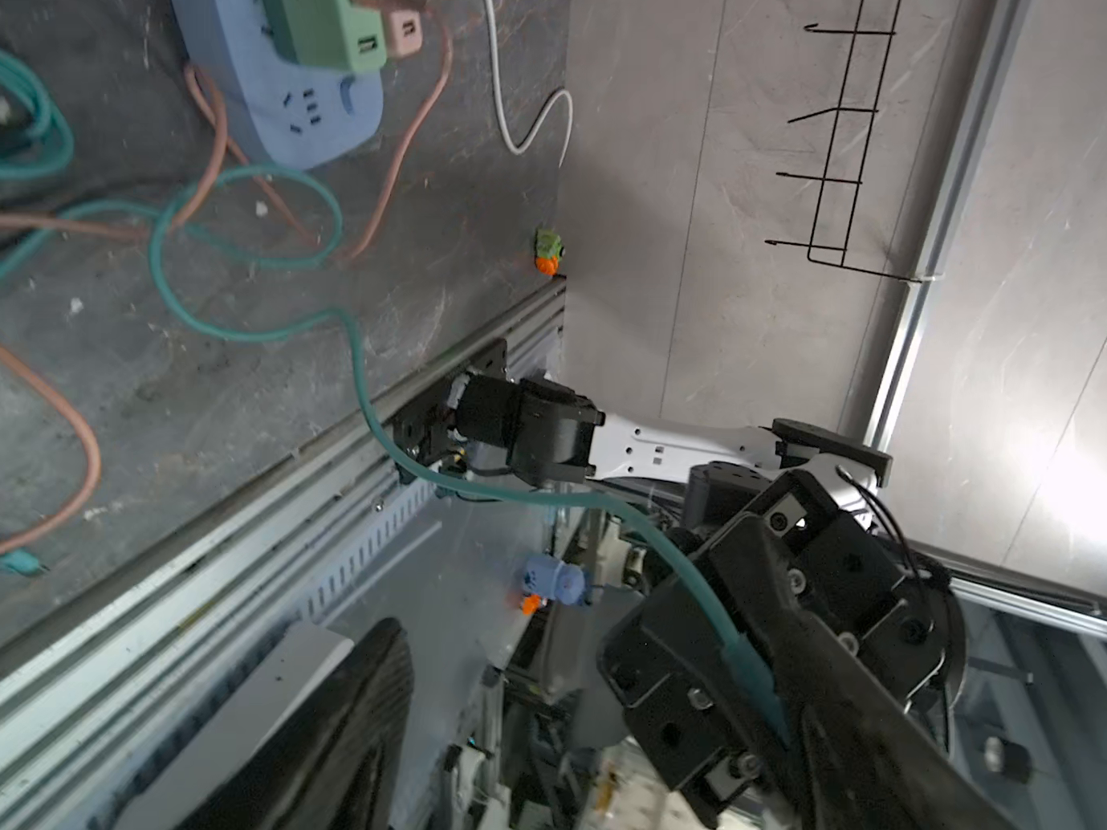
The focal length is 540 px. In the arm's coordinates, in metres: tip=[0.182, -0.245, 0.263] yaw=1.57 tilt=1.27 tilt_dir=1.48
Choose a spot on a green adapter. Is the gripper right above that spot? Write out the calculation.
Green adapter: pixel (319, 9)
Where the gripper would land: left of the picture
Error right in the picture ≈ 0.173 m
Error up in the picture ≈ 0.088 m
Picture right, in the arm's axes = (cos(yaw), sin(yaw)) = (cos(1.57), sin(1.57)) = (0.001, 1.000)
Picture up, in the arm's axes = (-sin(yaw), cos(yaw)) = (-1.000, 0.001)
Move = error right × picture right + error up × picture up = 0.173 × (0.001, 1.000) + 0.088 × (-1.000, 0.001) = (-0.088, 0.173) m
New position = tip + move = (0.182, -0.245) + (-0.088, 0.173) = (0.094, -0.072) m
Length of the move = √((-0.088)² + 0.173²) = 0.194 m
Lined up (within 0.02 m)? 0.194 ≥ 0.02, so no
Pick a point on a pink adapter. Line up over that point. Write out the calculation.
Pink adapter: pixel (401, 28)
Where the gripper would land: left of the picture
Error right in the picture ≈ 0.215 m
Error up in the picture ≈ 0.079 m
Picture right, in the arm's axes = (cos(yaw), sin(yaw)) = (cos(1.57), sin(1.57)) = (0.001, 1.000)
Picture up, in the arm's axes = (-sin(yaw), cos(yaw)) = (-1.000, 0.001)
Move = error right × picture right + error up × picture up = 0.215 × (0.001, 1.000) + 0.079 × (-1.000, 0.001) = (-0.079, 0.215) m
New position = tip + move = (0.182, -0.245) + (-0.079, 0.215) = (0.103, -0.030) m
Length of the move = √((-0.079)² + 0.215²) = 0.229 m
Lined up before the move (within 0.02 m)? 0.229 ≥ 0.02, so no
